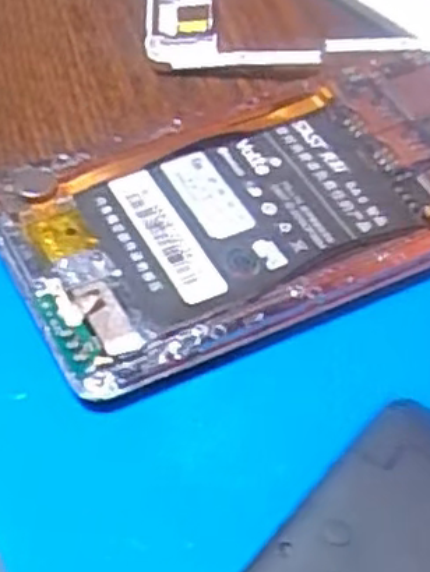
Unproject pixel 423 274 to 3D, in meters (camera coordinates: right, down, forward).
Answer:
(0.050, -0.003, 0.216)

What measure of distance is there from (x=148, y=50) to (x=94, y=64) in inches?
0.66

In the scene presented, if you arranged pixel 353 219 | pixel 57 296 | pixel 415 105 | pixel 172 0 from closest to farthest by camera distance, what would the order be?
pixel 57 296 → pixel 353 219 → pixel 415 105 → pixel 172 0

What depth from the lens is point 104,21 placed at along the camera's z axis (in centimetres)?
28.5

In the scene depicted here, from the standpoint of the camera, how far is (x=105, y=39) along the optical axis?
0.912 feet

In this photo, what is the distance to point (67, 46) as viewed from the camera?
275 mm

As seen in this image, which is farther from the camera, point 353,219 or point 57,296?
point 353,219

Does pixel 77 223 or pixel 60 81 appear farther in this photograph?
pixel 60 81

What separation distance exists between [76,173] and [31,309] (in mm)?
41

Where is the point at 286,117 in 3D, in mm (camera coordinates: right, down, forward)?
(19, -45, 246)

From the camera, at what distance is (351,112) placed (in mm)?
243

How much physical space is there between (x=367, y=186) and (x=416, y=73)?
0.05m

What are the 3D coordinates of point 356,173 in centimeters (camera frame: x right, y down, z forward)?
(3.6, -2.9, 23.3)

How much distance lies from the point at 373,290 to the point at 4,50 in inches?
5.28

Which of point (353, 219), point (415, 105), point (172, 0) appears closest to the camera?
point (353, 219)

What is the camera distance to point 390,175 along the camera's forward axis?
9.06 inches

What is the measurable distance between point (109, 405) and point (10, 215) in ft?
0.19

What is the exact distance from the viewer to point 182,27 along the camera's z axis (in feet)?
0.92

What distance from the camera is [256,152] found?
0.24m

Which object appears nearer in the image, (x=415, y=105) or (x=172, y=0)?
(x=415, y=105)

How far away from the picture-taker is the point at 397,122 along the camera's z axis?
0.24 metres

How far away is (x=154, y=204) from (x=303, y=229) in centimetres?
3.7

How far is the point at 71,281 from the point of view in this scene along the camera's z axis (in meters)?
0.20
